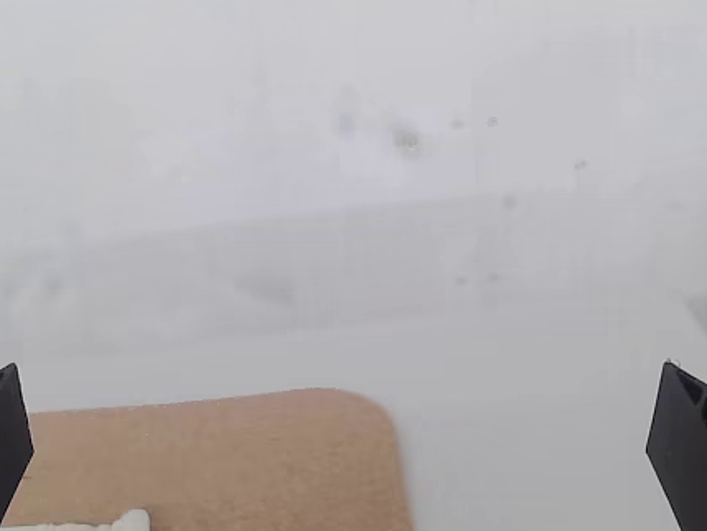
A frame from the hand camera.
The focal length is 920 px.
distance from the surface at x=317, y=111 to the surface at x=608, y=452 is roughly 0.413 m
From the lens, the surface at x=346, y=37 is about 0.690 m away.
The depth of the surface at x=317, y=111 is 0.721 m.
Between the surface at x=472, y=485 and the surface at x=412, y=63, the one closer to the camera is the surface at x=472, y=485.
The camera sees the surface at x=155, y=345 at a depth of 0.833 m.
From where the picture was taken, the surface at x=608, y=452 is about 0.396 m away.
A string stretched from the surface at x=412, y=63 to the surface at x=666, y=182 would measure 0.259 m.
